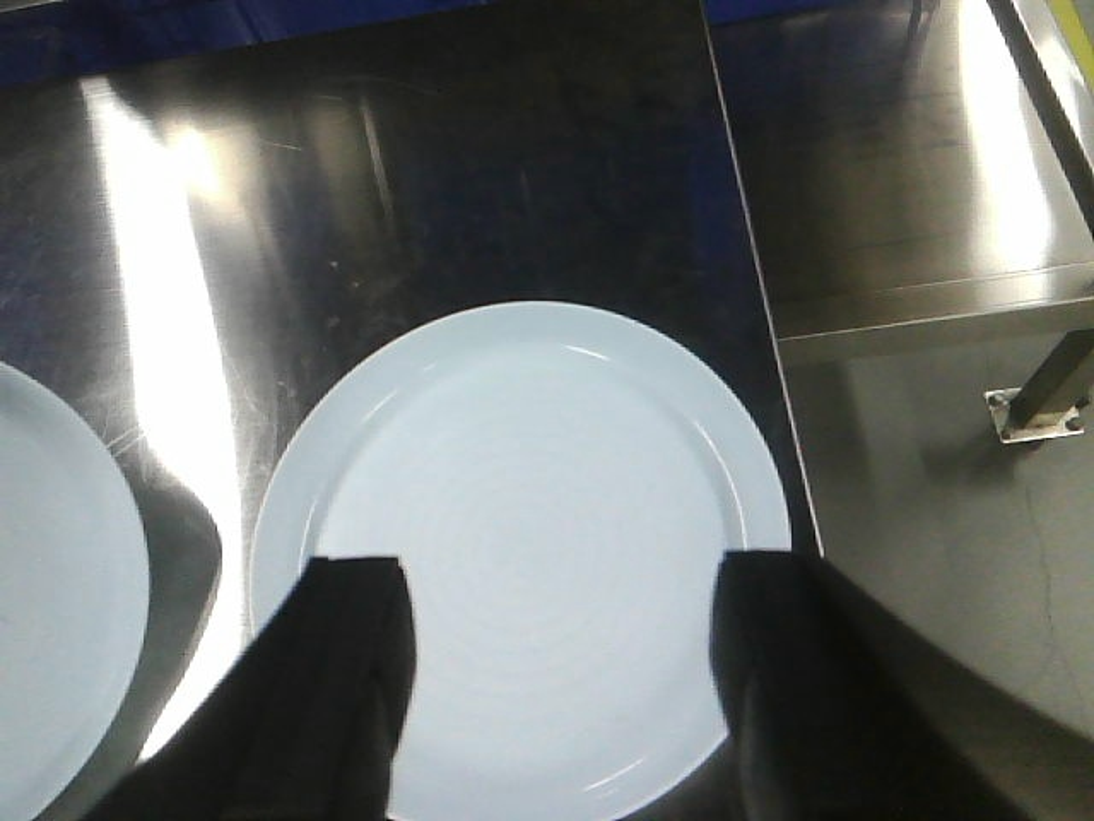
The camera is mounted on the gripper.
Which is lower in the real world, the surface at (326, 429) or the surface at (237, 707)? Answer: It's the surface at (326, 429).
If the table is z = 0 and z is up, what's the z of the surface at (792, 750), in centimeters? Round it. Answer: Its height is 21 cm.
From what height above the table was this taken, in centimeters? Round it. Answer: It's 29 cm up.
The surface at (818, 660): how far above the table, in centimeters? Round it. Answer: It's 20 cm up.
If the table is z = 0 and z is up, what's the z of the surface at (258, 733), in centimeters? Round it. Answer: It's 21 cm up.
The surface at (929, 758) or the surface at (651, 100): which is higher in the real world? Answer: It's the surface at (929, 758).
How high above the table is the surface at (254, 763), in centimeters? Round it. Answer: It's 22 cm up.
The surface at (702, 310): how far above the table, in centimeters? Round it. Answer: Its height is 0 cm.
